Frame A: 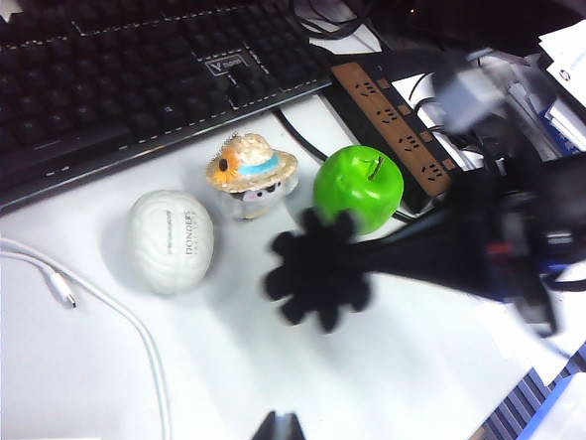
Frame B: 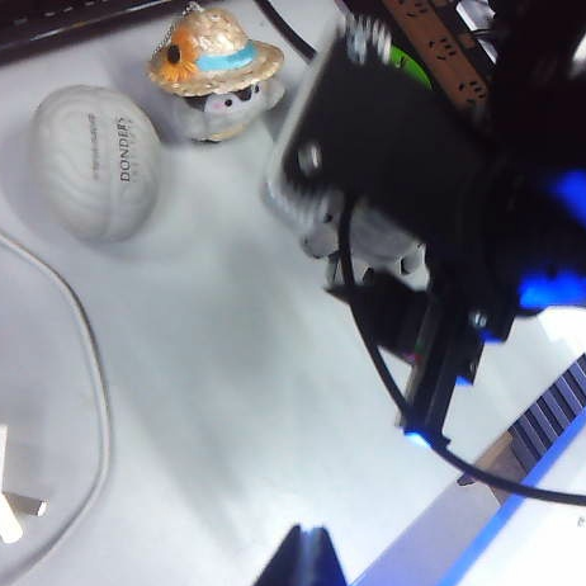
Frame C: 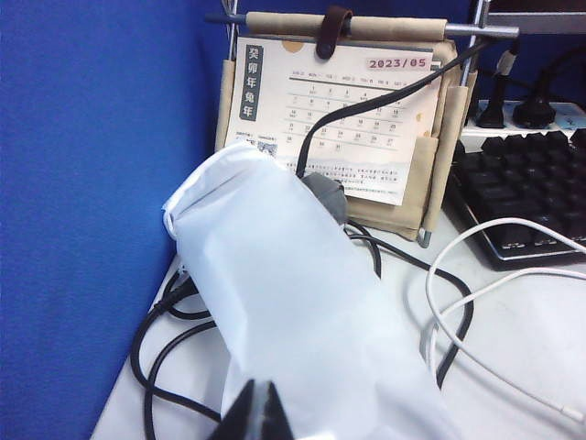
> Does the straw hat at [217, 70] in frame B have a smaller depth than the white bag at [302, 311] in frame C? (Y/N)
N
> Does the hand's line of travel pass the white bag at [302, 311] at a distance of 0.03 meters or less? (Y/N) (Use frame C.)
N
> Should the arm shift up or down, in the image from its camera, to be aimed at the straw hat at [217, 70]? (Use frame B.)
up
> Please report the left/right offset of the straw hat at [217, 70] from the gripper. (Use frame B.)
left 0.071 meters
